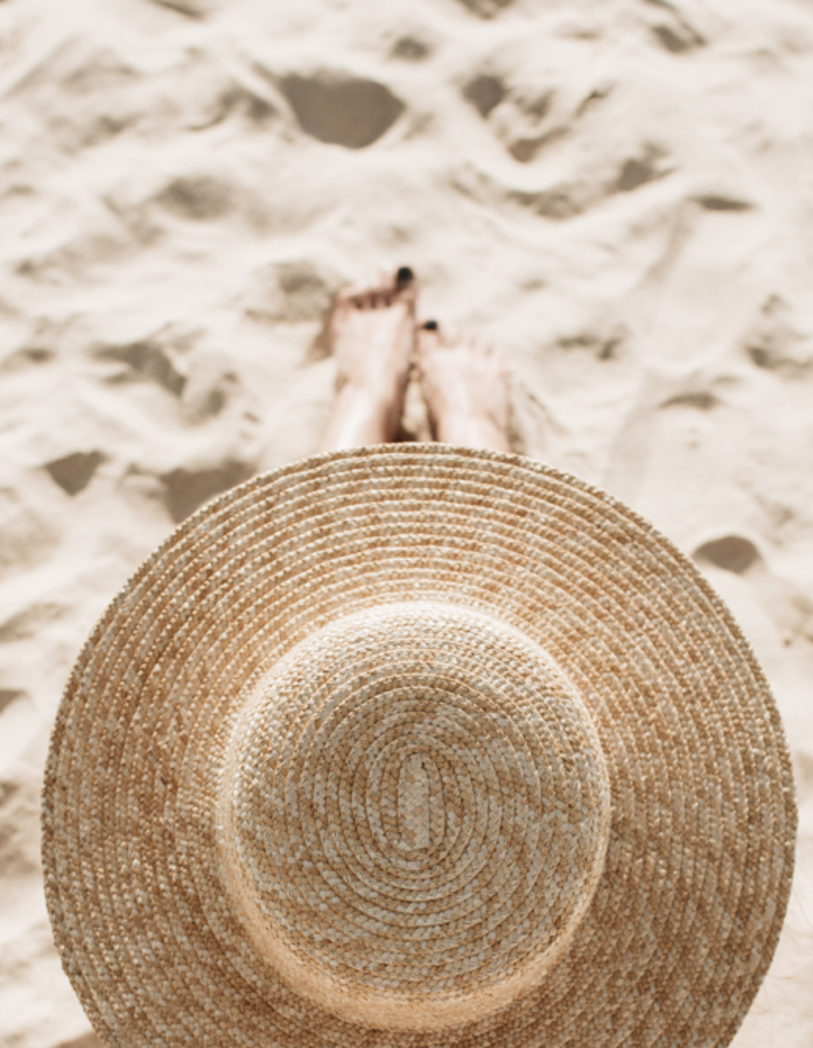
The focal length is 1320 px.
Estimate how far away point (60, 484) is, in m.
0.812
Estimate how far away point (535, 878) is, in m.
0.588
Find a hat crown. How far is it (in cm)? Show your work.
Location: (415, 815)
Edges: (393, 1028), (433, 606)
Size in pixels = √((433 - 393)² + (1028 - 606)²) = 424 px
Physical size ≈ 19.0 cm
Distance from the camera = focal length × physical size / size in pixels = 1320 × 19.0 / 424 = 59.2 cm
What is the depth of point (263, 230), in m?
0.842
